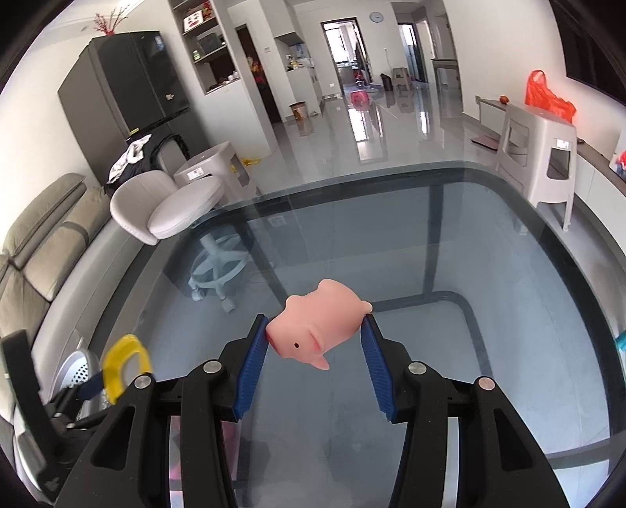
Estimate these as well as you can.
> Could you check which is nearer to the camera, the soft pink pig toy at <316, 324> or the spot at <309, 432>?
The soft pink pig toy at <316, 324>
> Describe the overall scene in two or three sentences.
A black gripper with blue pads holds a small pig figure above a large glass table in a home. Around it are a leather sofa, a swivel chair, plastic stools and a dark cabinet or fridge. A shiny tiled floor leads back to open doorways.
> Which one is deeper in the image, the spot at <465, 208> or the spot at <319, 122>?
The spot at <319, 122>
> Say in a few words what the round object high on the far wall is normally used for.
Telling the time.
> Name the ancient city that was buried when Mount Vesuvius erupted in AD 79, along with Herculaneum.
Pompeii
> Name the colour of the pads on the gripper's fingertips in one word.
Blue
